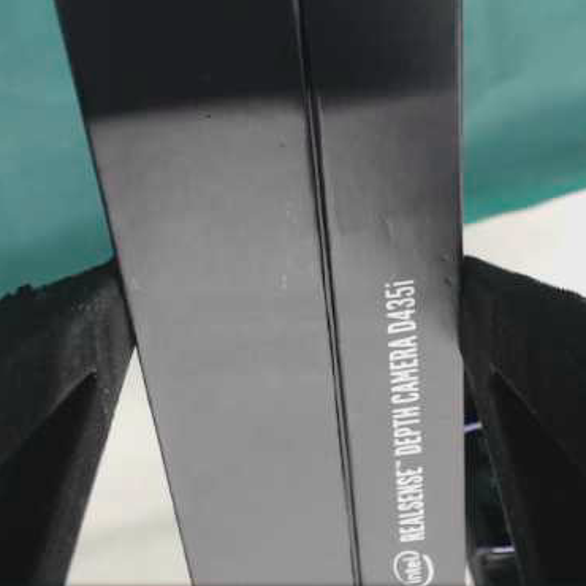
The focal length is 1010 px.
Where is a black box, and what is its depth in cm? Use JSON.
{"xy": [262, 19], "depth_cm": 12.8}
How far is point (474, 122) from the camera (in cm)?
53.0
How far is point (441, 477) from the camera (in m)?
0.172
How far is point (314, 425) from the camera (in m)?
0.167
